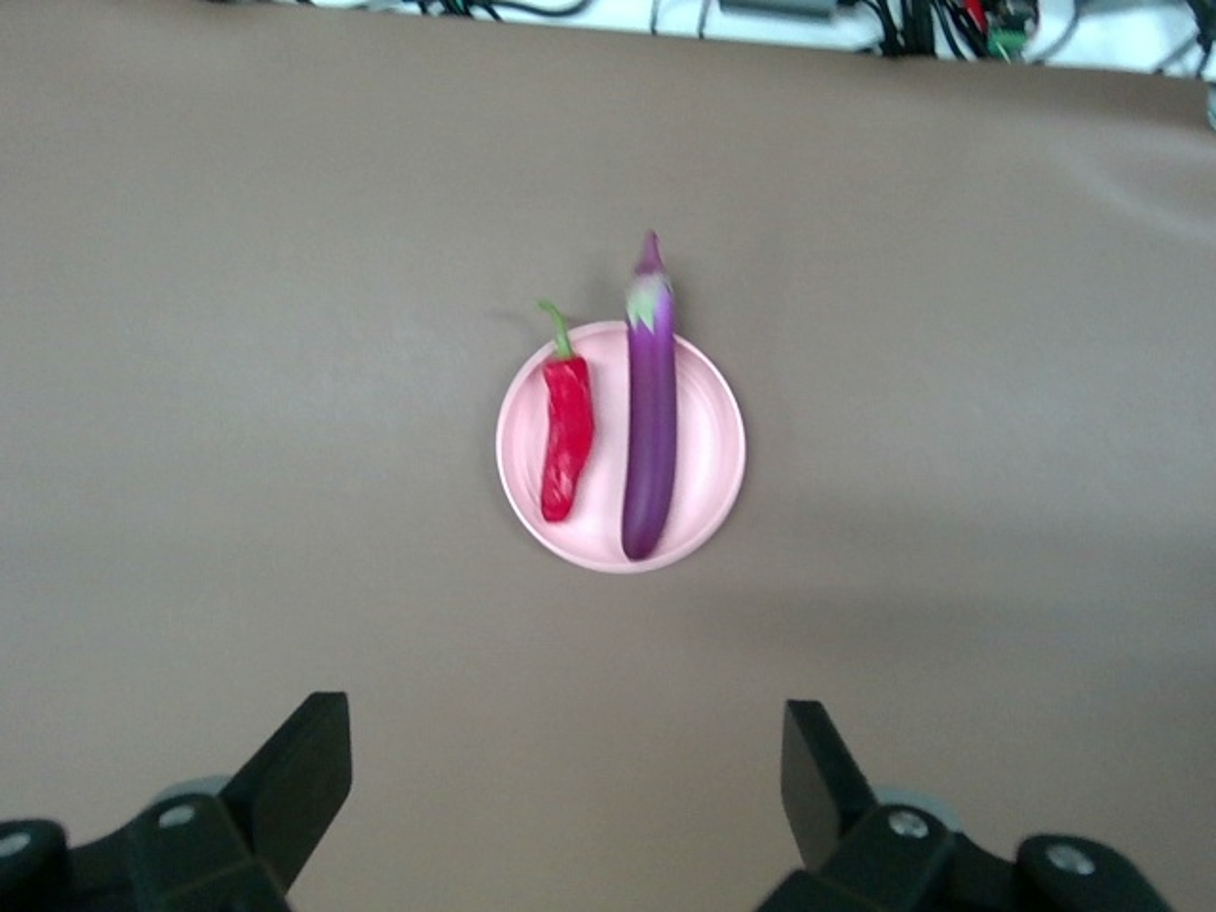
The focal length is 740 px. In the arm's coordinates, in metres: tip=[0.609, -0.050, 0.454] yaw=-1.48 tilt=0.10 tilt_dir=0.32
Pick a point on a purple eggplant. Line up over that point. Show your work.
Purple eggplant: at (652, 303)
Going straight down, the gripper lands at: (615, 542)
Gap right in the picture ≈ 0.033 m
Gap up in the picture ≈ 0.183 m
Picture right, in the arm's axes = (cos(yaw), sin(yaw)) = (cos(-1.48), sin(-1.48)) = (0.091, -0.996)
Picture up, in the arm's axes = (-sin(yaw), cos(yaw)) = (0.996, 0.091)
Move = gap right × picture right + gap up × picture up = 0.033 × (0.091, -0.996) + 0.183 × (0.996, 0.091) = (0.185, -0.016) m
Target = tip + move = (0.609, -0.050) + (0.185, -0.016) = (0.794, -0.066) m
Length of the move = √(0.185² + (-0.016)²) = 0.186 m
Lined up before the move (within 0.02 m)? 0.186 ≥ 0.02, so no
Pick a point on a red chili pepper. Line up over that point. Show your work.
Red chili pepper: at (572, 418)
Going straight down, the gripper lands at: (615, 542)
Gap right in the picture ≈ -0.030 m
Gap up in the picture ≈ 0.100 m
Picture right, in the arm's axes = (cos(yaw), sin(yaw)) = (cos(-1.48), sin(-1.48)) = (0.091, -0.996)
Picture up, in the arm's axes = (-sin(yaw), cos(yaw)) = (0.996, 0.091)
Move = gap right × picture right + gap up × picture up = -0.030 × (0.091, -0.996) + 0.100 × (0.996, 0.091) = (0.097, 0.039) m
Target = tip + move = (0.609, -0.050) + (0.097, 0.039) = (0.706, -0.011) m
Length of the move = √(0.097² + 0.039²) = 0.105 m
Lined up before the move (within 0.02 m)? 0.105 ≥ 0.02, so no
